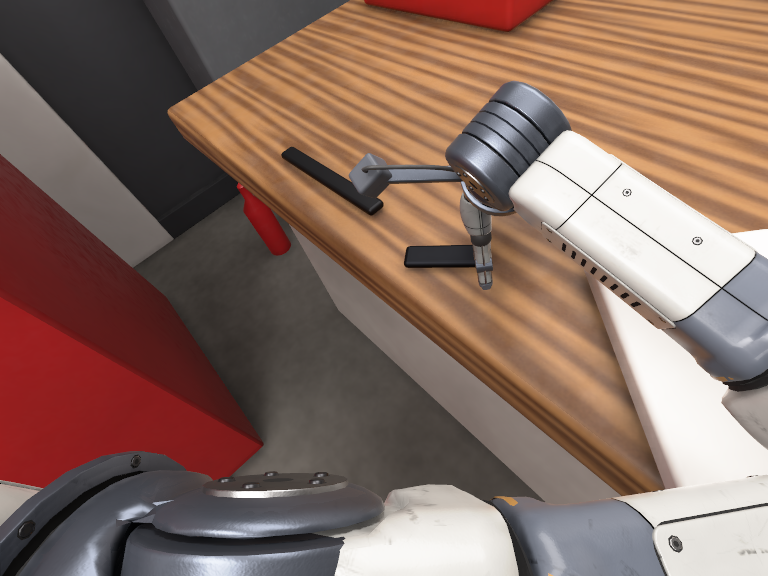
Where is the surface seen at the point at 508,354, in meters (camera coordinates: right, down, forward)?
(0.133, 0.071, 0.427)

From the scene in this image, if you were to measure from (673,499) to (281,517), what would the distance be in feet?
0.41

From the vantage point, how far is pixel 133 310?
1.26m

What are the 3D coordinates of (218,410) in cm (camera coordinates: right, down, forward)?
(-51.1, 37.9, 123.4)

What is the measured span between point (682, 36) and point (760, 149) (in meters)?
0.31

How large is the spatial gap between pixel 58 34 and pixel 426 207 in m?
1.84

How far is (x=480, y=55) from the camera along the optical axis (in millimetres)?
800

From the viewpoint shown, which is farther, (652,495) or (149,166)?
(149,166)

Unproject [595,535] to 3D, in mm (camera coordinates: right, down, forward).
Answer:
(63, 73, 118)

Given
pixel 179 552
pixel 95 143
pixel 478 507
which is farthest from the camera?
pixel 95 143

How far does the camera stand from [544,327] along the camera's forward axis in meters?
0.43

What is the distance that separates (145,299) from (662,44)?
1.69 metres

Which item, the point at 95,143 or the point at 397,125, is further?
the point at 95,143

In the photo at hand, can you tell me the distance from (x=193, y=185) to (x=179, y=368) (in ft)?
4.35

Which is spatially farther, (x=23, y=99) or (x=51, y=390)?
(x=23, y=99)

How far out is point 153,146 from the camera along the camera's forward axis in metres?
1.95

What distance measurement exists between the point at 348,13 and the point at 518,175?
1092 mm

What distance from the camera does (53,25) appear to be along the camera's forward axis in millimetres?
1516

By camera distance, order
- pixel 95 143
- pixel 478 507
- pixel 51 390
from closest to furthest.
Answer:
pixel 478 507, pixel 51 390, pixel 95 143

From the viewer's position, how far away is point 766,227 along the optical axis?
44.7cm

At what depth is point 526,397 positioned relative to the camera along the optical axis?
41.4cm

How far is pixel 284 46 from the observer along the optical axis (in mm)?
1043

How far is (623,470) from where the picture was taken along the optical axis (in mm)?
355
